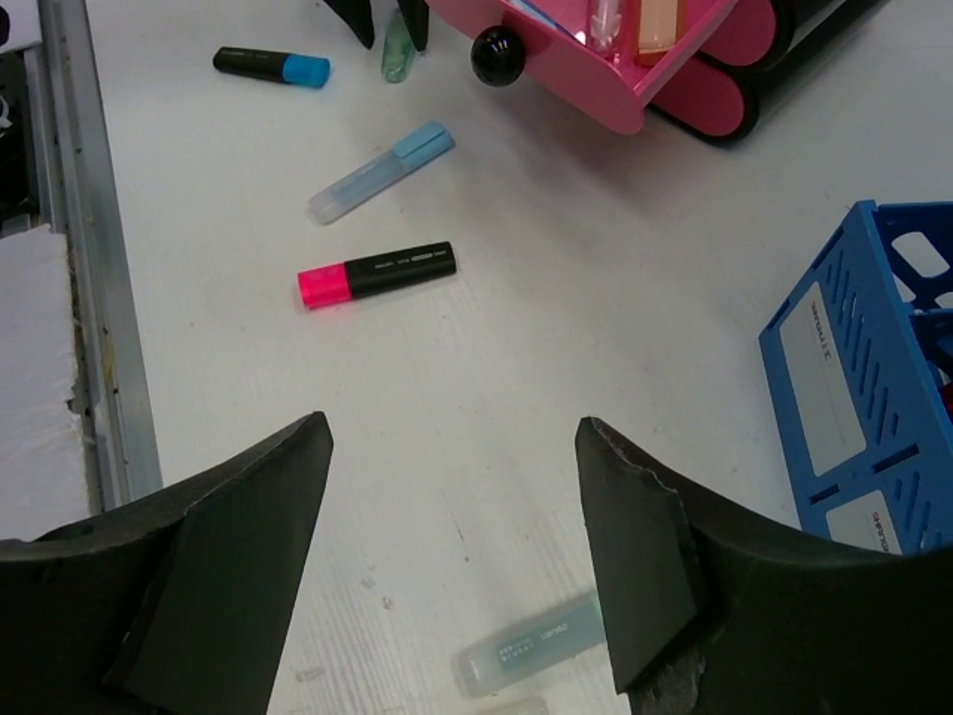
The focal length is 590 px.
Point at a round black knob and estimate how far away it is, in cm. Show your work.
Pixel: (498, 55)
Opposite edges: (471, 55), (524, 55)
Size in pixels = 524 − 471 = 53 px
Real size ≈ 2.9 cm
Distance = focal length × real size ÷ size in pixels = 590 × 2.9 ÷ 53 = 32.3 cm
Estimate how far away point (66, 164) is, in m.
0.48
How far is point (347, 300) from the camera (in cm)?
39.4
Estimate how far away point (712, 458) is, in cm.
33.1
